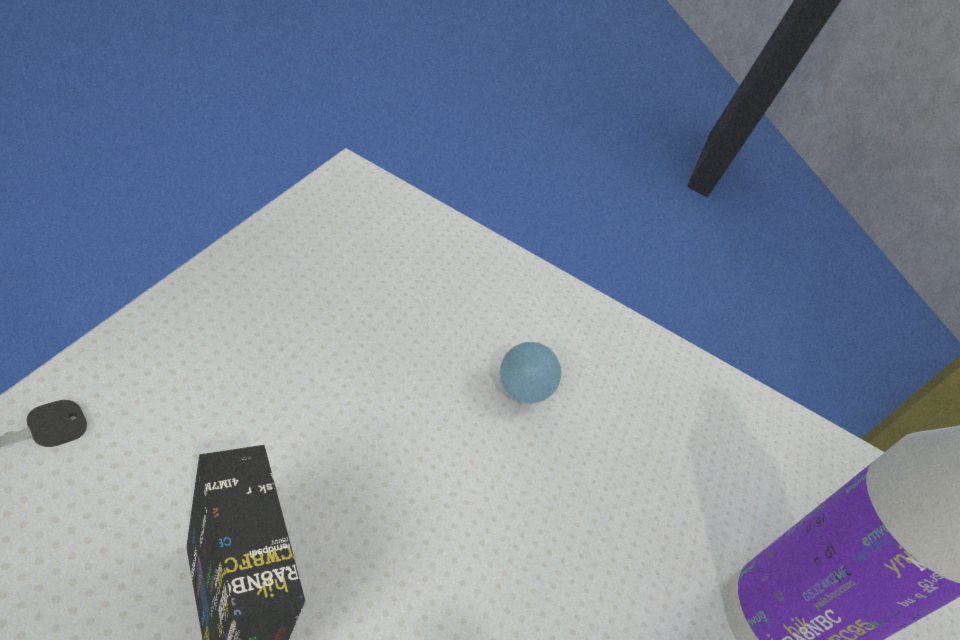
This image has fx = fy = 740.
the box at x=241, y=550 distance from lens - 0.273 metres
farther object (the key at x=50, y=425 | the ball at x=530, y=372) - The ball
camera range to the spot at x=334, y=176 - 0.585 metres
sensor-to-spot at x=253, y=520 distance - 0.283 metres
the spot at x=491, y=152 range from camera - 2.356 metres
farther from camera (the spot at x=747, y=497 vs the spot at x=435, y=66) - The spot at x=435, y=66
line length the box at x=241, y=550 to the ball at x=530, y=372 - 0.226 metres
